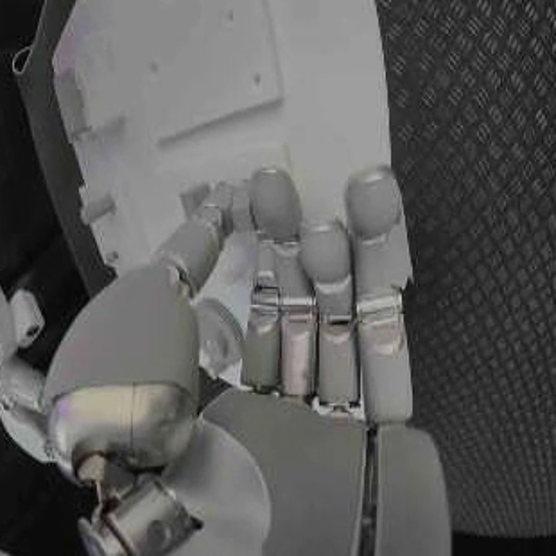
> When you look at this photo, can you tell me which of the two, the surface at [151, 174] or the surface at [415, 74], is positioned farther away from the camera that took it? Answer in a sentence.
Of the surface at [151, 174] and the surface at [415, 74], the camera is farther from the surface at [151, 174].
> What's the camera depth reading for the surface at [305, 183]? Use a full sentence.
The camera's distance to the surface at [305, 183] comes out to 0.125 m.
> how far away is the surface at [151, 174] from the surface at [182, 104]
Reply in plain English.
Straight-line distance, the surface at [182, 104] to the surface at [151, 174]: 0.069 m.
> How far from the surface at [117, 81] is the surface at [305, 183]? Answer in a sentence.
From the surface at [305, 183] to the surface at [117, 81] it is 0.176 m.
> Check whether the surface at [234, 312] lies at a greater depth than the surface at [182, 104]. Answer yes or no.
Yes.
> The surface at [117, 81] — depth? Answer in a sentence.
In this image, the depth of the surface at [117, 81] is roughly 0.148 m.
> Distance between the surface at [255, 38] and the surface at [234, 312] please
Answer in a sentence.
A straight line from the surface at [255, 38] to the surface at [234, 312] would be 0.161 m long.
